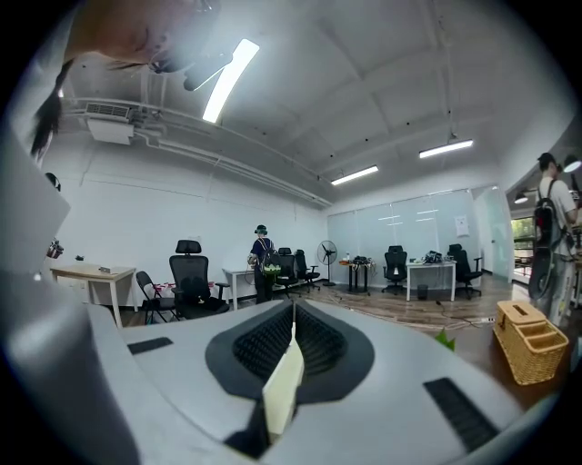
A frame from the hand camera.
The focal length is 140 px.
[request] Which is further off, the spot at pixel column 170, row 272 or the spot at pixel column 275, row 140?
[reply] the spot at pixel column 275, row 140
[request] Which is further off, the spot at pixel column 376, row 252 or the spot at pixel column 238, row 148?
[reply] the spot at pixel column 376, row 252
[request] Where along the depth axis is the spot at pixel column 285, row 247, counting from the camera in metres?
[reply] 3.70 m
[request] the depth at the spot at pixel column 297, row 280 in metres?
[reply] 3.22 m
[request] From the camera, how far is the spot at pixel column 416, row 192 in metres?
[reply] 2.82 m
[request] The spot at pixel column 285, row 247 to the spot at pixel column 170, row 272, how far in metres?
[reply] 2.66 m
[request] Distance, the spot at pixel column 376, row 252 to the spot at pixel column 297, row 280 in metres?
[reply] 2.31 m
